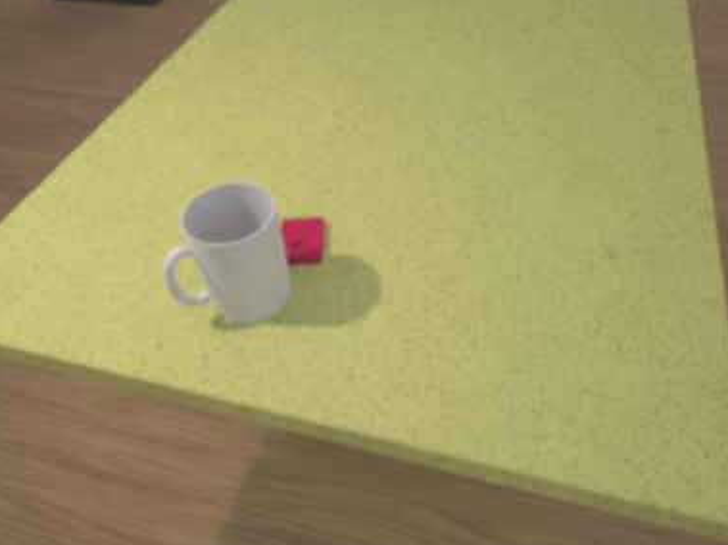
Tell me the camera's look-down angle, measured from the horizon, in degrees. 47°
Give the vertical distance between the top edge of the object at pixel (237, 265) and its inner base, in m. 0.100 meters
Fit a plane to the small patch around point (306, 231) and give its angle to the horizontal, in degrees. 1°
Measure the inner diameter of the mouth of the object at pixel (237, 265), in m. 0.078 meters
